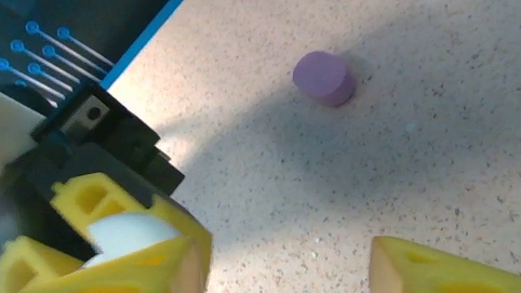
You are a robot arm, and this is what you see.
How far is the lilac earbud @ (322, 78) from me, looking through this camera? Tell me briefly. Maybe 36.3 centimeters.
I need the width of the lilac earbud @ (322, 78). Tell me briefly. Approximately 4.3 centimeters.
